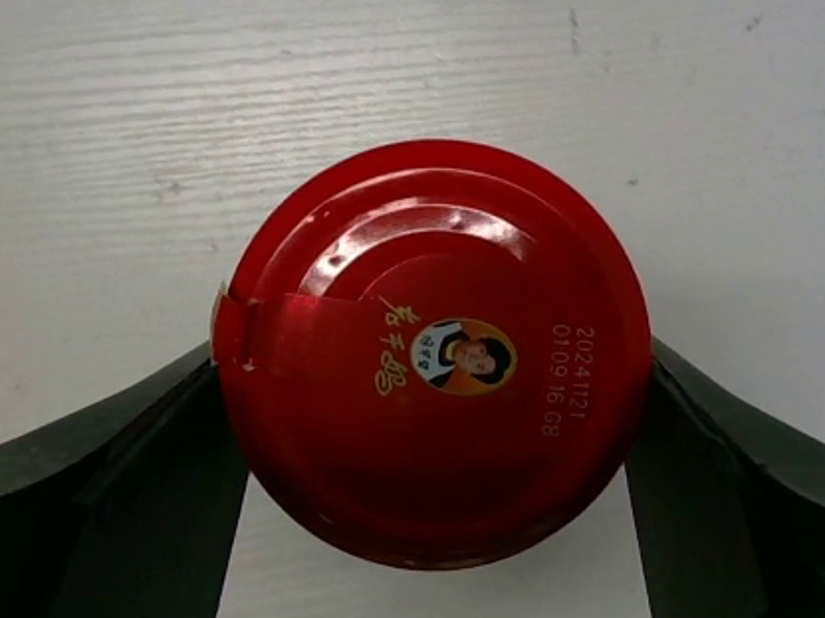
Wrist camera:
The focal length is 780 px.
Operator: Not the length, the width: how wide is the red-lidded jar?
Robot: Approximately 6.6 cm
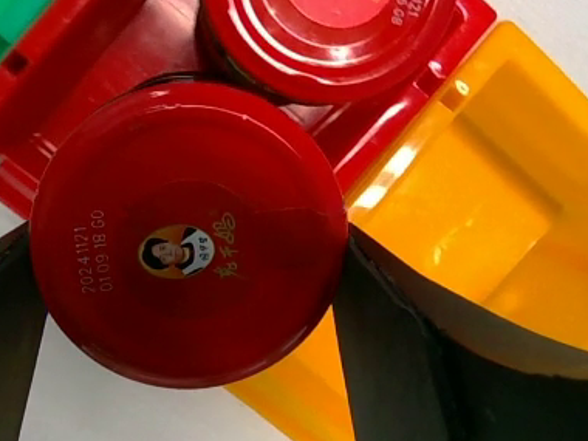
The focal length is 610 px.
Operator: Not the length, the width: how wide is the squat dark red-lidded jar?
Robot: Approximately 6.4 cm
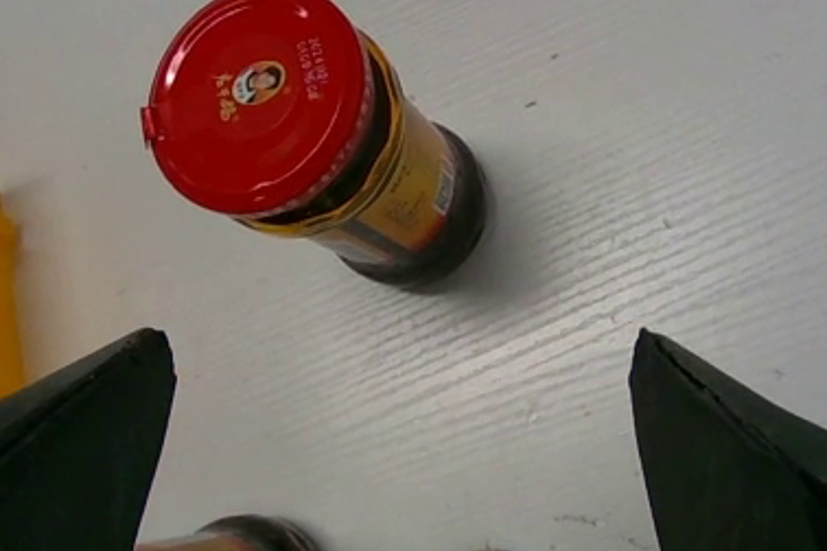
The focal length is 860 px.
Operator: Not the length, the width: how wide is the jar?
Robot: Approximately 6.1 cm
